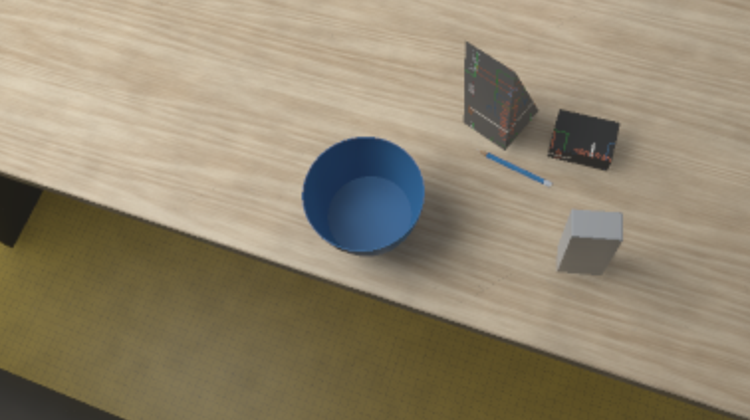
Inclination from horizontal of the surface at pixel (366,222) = 0 degrees
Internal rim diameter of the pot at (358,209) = 13.7 cm
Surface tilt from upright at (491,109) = 0 degrees
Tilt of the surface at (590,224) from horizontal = 0 degrees
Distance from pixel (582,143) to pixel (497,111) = 11.6 cm
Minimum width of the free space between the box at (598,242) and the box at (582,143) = 10.0 cm
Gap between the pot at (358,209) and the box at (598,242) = 15.3 cm
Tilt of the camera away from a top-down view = 21 degrees
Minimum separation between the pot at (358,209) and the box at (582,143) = 16.3 cm
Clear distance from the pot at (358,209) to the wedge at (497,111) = 10.0 cm
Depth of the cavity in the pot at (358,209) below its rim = 7.7 cm
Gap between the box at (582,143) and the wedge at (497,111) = 2.4 cm
